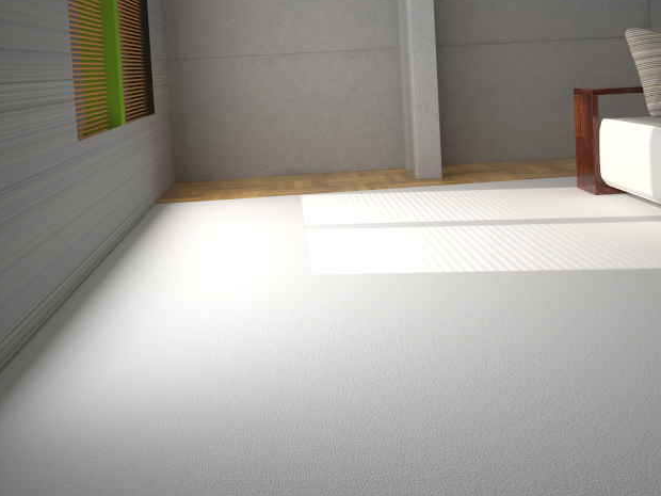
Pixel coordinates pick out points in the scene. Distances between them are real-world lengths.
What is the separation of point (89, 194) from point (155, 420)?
228cm

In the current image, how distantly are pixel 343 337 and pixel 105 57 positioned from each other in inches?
122

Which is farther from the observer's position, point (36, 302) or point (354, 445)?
point (36, 302)

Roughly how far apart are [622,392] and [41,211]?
237 centimetres

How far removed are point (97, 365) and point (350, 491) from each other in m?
1.37

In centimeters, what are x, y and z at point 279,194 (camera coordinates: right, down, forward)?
(-39, -41, 727)

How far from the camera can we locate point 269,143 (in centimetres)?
849

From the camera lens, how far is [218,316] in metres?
3.83

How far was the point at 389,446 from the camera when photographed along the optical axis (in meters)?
2.46

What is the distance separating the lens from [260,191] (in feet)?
24.7

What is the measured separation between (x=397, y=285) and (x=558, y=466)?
1918 millimetres

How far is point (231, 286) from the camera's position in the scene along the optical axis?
4329mm

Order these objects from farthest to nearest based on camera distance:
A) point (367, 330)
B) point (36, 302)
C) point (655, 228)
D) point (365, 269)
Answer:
point (655, 228) → point (365, 269) → point (36, 302) → point (367, 330)

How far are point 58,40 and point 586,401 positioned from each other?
2849 millimetres

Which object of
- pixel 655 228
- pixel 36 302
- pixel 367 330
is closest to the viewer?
pixel 367 330

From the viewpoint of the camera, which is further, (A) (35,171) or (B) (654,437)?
(A) (35,171)

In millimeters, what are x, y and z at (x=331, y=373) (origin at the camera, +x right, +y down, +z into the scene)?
(4, 390, 3047)

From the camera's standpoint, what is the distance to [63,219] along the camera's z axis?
425cm

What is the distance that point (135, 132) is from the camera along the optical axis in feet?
20.9

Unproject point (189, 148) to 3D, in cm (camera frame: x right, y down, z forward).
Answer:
(-126, -89, 846)

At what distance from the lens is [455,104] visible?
335 inches

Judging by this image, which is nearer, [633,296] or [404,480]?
[404,480]

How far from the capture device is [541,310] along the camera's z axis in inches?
141
